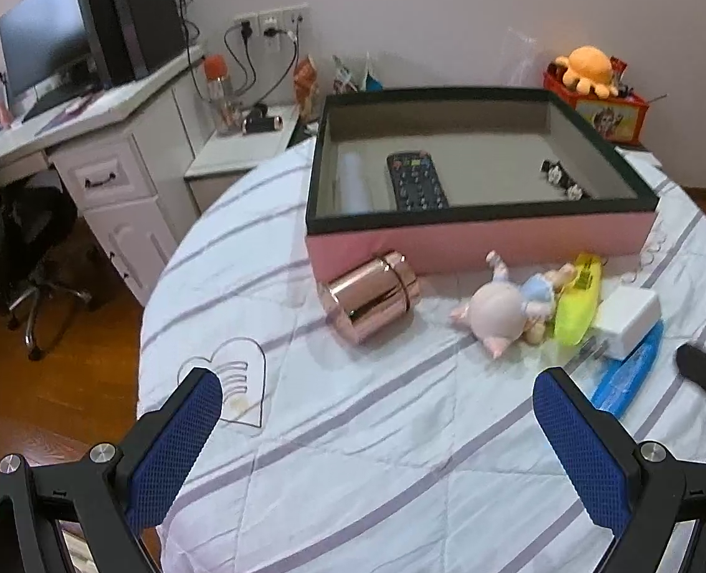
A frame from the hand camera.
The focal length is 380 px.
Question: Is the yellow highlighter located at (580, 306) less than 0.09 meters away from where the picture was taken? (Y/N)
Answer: N

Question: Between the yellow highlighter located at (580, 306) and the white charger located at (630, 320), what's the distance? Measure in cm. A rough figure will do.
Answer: around 4 centimeters

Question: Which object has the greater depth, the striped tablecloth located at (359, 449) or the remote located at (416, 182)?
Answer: the remote

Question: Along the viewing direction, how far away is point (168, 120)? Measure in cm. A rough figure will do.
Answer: around 89 centimeters

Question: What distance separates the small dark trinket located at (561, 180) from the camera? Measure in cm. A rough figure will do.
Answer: around 32 centimeters

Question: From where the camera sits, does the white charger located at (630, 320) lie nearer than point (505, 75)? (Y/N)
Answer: Y

